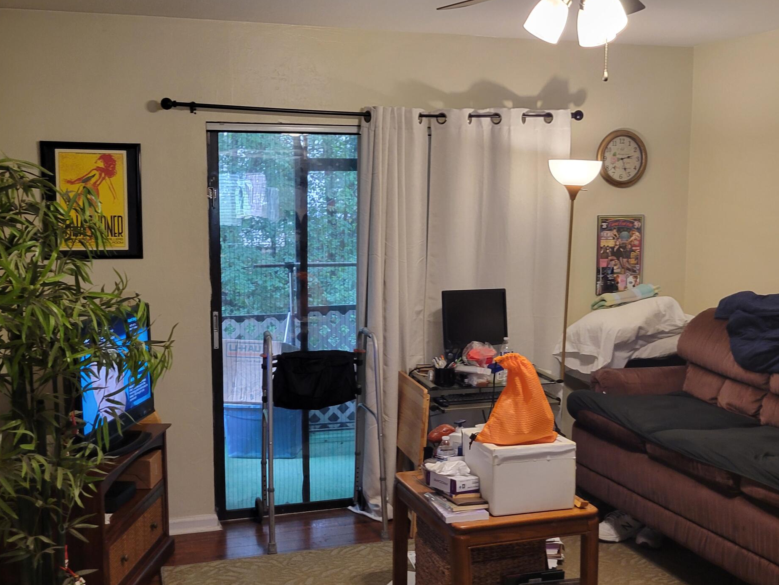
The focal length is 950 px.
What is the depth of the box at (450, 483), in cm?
332.4
